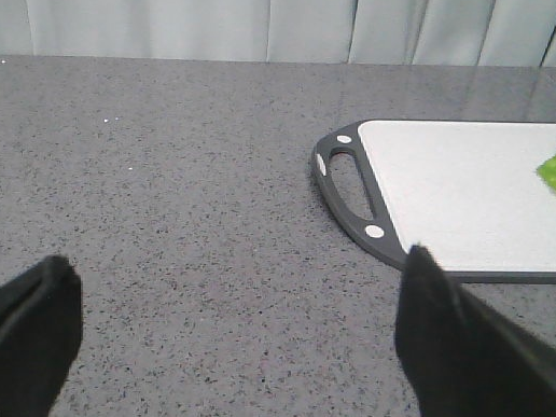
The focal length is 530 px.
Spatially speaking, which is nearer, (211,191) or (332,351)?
(332,351)

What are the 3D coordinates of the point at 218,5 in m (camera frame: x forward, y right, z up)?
(0.674, -0.078, 0.263)

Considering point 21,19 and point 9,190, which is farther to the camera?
point 21,19

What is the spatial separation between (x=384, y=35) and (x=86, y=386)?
0.584 metres

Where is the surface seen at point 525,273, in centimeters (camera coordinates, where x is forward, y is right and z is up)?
(40.7, 18.3, -4.7)

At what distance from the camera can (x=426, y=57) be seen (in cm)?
74.5

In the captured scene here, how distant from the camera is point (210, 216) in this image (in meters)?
0.446

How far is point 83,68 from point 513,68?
1.927 ft

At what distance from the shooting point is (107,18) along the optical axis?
672 mm

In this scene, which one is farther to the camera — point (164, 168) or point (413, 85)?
point (413, 85)

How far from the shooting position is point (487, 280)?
1.327ft

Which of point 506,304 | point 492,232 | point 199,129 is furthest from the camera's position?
point 199,129

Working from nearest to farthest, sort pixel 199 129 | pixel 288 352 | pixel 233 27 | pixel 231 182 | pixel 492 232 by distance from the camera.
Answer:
pixel 288 352, pixel 492 232, pixel 231 182, pixel 199 129, pixel 233 27

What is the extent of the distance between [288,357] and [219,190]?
18.4cm

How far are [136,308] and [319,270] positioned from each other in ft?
0.446

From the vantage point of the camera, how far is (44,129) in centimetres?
54.0

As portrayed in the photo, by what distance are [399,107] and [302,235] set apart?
0.276 m

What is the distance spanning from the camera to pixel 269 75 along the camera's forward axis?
68.4 centimetres

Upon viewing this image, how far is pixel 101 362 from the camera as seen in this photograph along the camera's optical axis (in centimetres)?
32.7

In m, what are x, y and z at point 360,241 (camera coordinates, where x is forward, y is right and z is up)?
(0.425, 0.065, -0.026)

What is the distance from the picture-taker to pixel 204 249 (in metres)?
0.412

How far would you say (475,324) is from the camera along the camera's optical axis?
0.089 meters

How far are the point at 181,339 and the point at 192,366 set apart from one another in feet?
0.071
